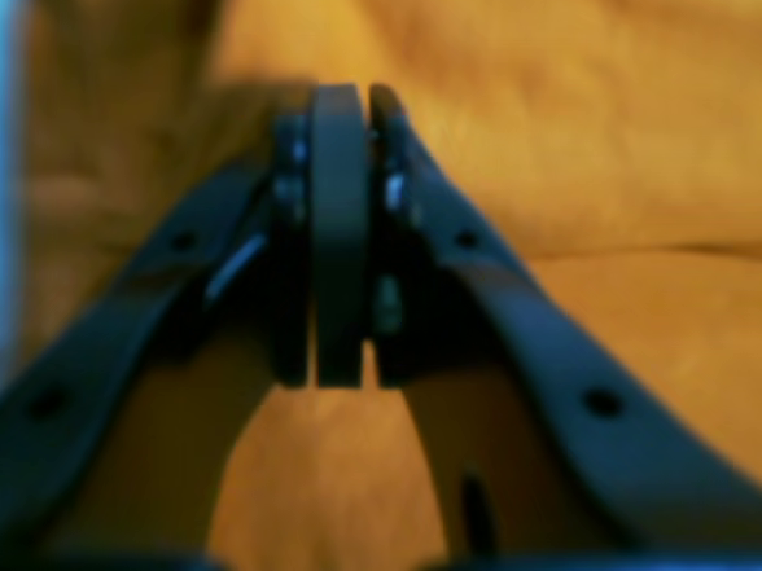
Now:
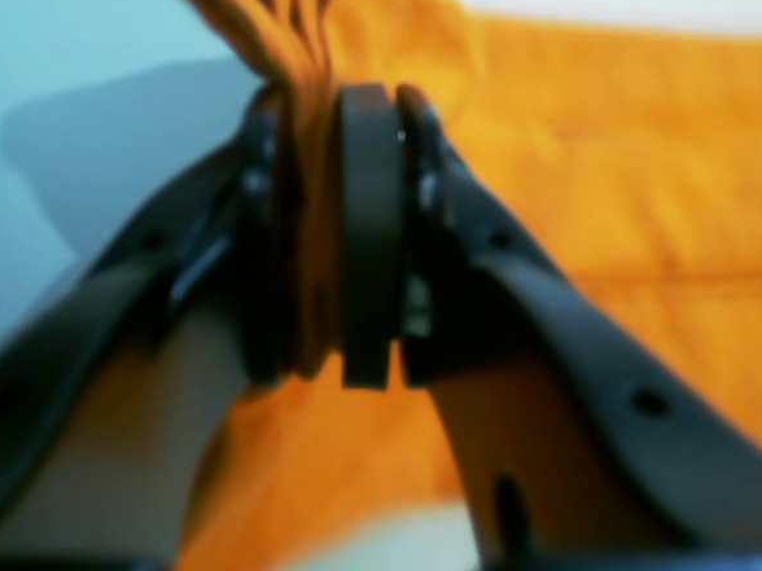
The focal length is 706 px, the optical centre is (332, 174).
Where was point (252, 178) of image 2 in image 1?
on the gripper
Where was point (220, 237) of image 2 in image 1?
on the gripper
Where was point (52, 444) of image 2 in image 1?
on the gripper
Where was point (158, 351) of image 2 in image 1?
on the gripper
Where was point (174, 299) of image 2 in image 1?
on the gripper
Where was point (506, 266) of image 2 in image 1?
on the gripper
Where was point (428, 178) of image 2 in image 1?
on the gripper
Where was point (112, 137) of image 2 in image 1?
out of view
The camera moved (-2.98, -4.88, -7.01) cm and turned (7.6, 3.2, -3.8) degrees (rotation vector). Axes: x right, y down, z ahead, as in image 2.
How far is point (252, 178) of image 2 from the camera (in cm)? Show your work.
Match in image 1: it moves with the camera, so can't triangulate
Depth by eye ≈ 9.5 cm
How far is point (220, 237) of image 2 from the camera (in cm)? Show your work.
Match in image 1: it moves with the camera, so can't triangulate
Depth by eye ≈ 8.7 cm
